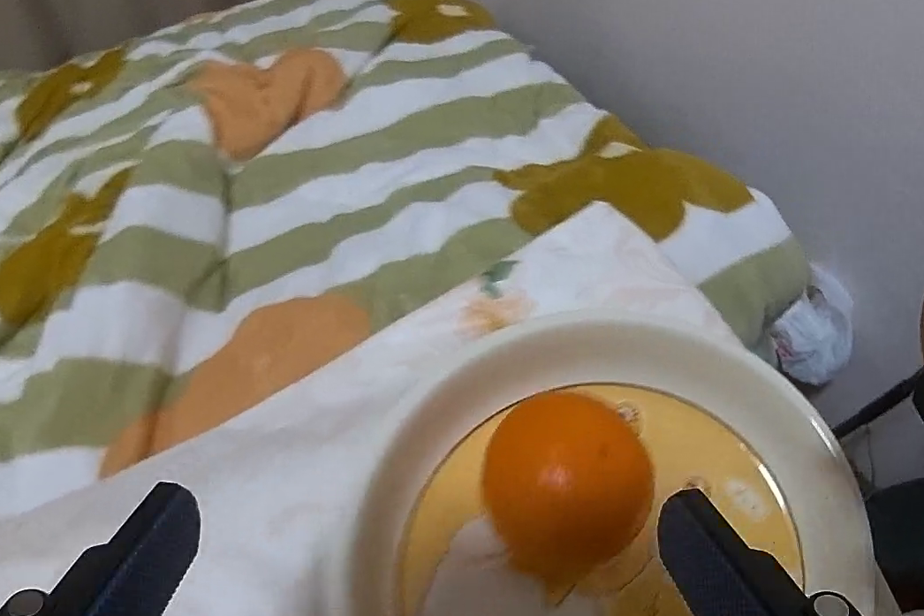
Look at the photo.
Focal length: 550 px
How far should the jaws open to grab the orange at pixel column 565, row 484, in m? About 0.052 m across.
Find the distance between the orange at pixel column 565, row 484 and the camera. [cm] 14.9 cm from the camera.
